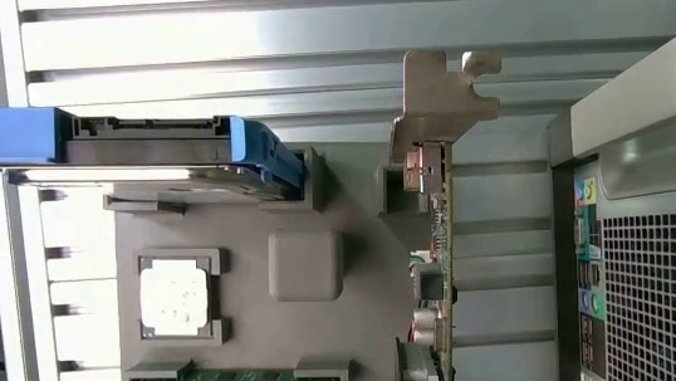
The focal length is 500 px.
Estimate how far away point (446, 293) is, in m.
0.154
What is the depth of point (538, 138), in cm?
34.0
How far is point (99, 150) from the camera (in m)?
0.185
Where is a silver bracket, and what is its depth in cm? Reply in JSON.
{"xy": [441, 91], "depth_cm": 13.2}
